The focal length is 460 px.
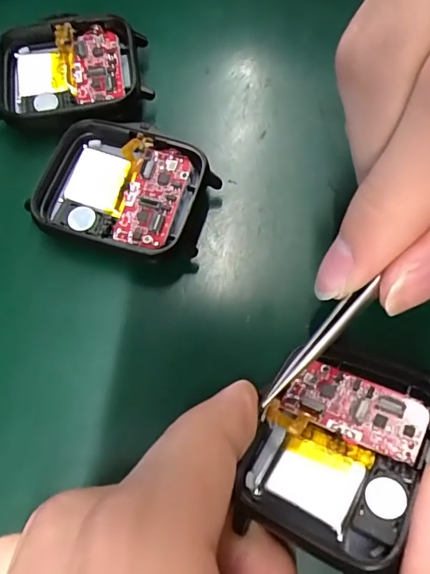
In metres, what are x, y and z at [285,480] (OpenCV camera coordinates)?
(0.014, 0.040, 0.094)

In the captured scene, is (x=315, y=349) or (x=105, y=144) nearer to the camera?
(x=315, y=349)

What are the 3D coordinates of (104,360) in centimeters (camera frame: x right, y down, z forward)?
(-2.9, 1.9, 11.7)

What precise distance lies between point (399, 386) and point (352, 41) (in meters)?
0.07

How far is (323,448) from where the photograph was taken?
0.321 ft

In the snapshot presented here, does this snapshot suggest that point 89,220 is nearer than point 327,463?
No

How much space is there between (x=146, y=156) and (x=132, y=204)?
0.57 inches

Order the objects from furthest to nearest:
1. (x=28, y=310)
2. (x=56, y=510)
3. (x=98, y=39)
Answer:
(x=98, y=39) → (x=28, y=310) → (x=56, y=510)

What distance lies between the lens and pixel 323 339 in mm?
102

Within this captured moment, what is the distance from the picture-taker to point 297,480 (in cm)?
9.3

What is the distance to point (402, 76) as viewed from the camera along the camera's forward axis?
8.4cm

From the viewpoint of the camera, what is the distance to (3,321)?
0.399ft

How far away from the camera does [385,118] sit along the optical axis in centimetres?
9.0

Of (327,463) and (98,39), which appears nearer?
(327,463)

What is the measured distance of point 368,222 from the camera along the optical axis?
91 mm

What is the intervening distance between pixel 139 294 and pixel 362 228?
61 millimetres

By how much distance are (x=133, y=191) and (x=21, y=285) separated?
1.57 inches

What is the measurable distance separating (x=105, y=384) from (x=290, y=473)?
50 mm

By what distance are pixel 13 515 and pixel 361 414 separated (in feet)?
0.27

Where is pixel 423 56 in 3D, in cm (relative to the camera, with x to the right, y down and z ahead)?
(3.8, -4.1, 8.2)

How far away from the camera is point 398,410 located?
0.10 m

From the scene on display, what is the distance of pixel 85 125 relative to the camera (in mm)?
131

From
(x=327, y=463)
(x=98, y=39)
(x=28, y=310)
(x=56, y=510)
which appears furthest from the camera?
(x=98, y=39)
